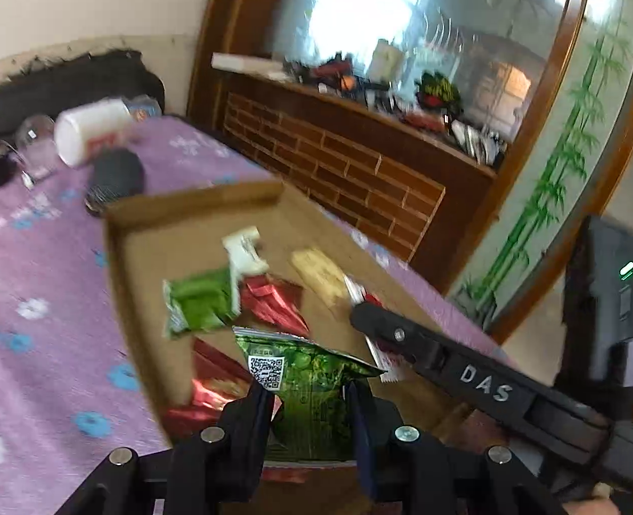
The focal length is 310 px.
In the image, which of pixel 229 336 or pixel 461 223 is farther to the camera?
pixel 461 223

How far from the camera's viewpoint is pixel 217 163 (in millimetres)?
431

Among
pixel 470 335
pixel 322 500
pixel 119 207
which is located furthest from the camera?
pixel 470 335

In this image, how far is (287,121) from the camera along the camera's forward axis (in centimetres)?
101.1

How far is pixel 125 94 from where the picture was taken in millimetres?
1085

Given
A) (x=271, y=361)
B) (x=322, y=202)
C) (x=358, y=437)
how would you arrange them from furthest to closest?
(x=322, y=202), (x=271, y=361), (x=358, y=437)

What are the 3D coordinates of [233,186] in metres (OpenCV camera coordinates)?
(-0.089, -0.079, 0.322)

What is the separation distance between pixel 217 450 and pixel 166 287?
19.2 centimetres

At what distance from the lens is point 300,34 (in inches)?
43.95

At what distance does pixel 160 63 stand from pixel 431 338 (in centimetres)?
185.2

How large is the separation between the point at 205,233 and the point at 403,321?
22.4cm

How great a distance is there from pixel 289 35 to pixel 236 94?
39.1 centimetres

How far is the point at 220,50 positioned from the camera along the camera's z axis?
1.28 meters

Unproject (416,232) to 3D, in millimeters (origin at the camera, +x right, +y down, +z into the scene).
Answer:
(300, -80, 895)

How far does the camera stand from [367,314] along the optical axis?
0.17 m

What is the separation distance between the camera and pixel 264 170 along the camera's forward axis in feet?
1.48

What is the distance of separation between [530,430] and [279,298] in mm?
171

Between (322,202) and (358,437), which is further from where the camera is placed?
(322,202)

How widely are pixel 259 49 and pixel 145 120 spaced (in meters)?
0.97

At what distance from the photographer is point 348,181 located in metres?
0.95

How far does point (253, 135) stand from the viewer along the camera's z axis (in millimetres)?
1137

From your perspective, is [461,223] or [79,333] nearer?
[79,333]

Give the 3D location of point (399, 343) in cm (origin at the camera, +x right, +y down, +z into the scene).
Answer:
(4.2, 4.2, 14.6)
